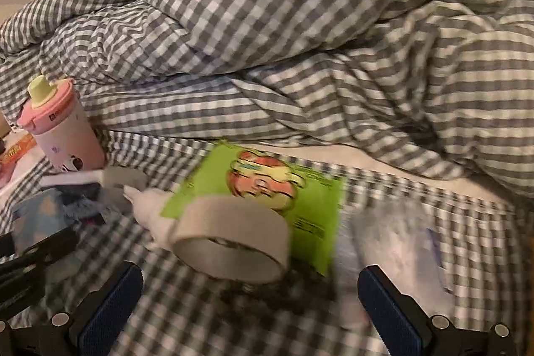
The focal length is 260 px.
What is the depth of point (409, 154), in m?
0.241
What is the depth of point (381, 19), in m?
0.178
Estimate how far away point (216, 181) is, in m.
0.205
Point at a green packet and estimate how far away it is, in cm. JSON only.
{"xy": [306, 197], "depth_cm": 21.0}
